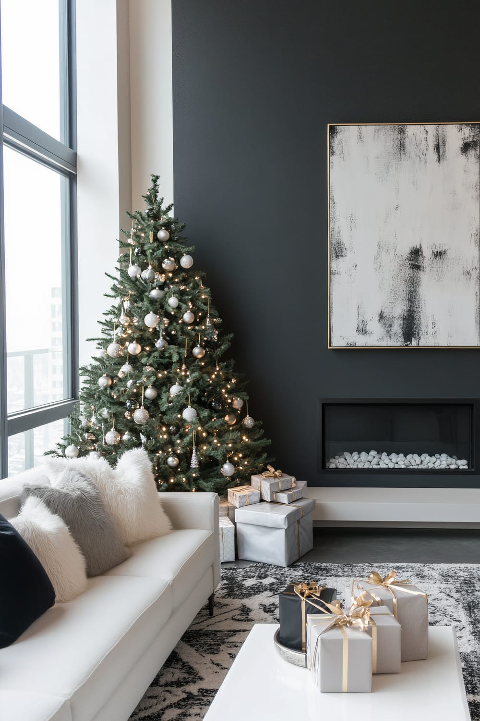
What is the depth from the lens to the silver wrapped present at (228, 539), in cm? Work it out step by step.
Edge pixels: (226, 516), (227, 562)
Physical size across the view ≈ 27.2 cm
Size in the image = √((227 - 226)² + (562 - 516)²) = 46 px
Focal length ≈ 630 px
Depth = focal length · physical size / size in the image = 630 · 27.2 / 46 = 372.5 cm
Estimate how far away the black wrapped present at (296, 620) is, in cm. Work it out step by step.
Edge pixels: (303, 583), (303, 651)
Physical size across the view ≈ 19.2 cm
Size in the image = 651 - 583 = 68 px
Depth = focal length · physical size / size in the image = 630 · 19.2 / 68 = 177.9 cm
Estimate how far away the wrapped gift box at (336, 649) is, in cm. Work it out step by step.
Edge pixels: (331, 616), (331, 693)
Physical size across the view ≈ 19.2 cm
Size in the image = 693 - 616 = 77 px
Depth = focal length · physical size / size in the image = 630 · 19.2 / 77 = 157.1 cm
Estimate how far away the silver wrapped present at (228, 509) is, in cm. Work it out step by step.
Edge pixels: (221, 499), (233, 523)
Physical size across the view ≈ 16.8 cm
Size in the image = √((233 - 221)² + (523 - 499)²) = 27 px
Depth = focal length · physical size / size in the image = 630 · 16.8 / 27 = 392.0 cm
